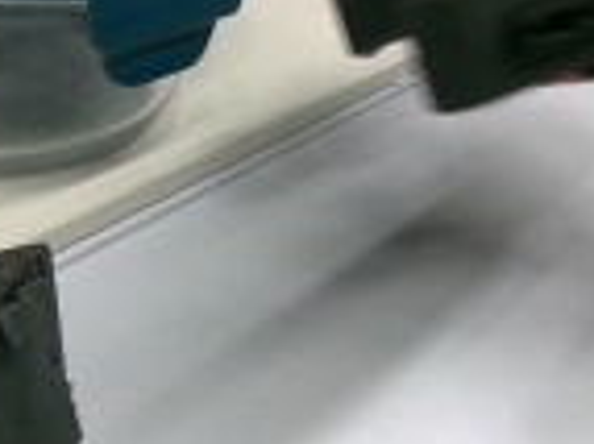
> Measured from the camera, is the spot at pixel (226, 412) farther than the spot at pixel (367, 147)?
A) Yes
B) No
B) No
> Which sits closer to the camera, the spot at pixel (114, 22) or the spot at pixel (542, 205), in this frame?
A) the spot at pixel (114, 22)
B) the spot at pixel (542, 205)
A) the spot at pixel (114, 22)
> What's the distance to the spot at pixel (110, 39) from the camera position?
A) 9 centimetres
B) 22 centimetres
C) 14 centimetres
B) 22 centimetres
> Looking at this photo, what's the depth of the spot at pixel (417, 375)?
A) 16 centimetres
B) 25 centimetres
B) 25 centimetres
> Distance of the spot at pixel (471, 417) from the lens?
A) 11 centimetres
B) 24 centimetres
B) 24 centimetres
